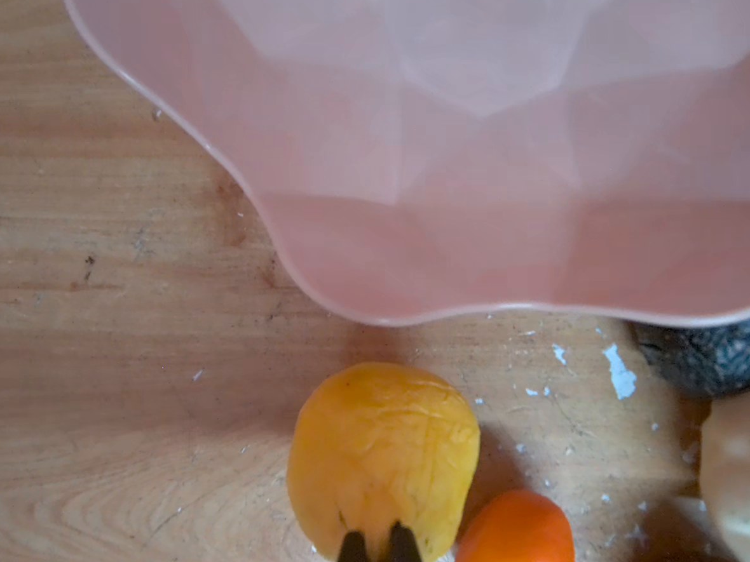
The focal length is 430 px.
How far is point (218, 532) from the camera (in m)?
0.164
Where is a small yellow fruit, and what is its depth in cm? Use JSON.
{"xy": [384, 456], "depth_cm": 9.9}
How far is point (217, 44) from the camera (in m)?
0.130
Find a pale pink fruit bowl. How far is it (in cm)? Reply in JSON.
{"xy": [549, 126], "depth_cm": 16.3}
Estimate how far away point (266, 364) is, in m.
0.168
